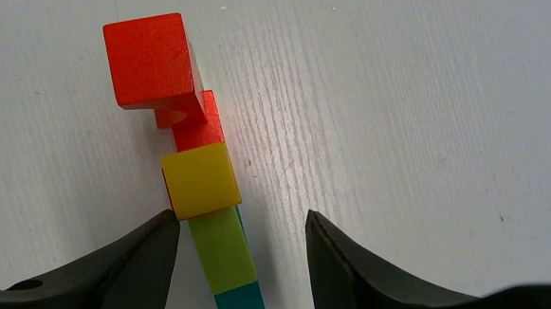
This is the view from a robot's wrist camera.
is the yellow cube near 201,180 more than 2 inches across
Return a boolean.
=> False
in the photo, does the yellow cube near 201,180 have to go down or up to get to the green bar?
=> Down.
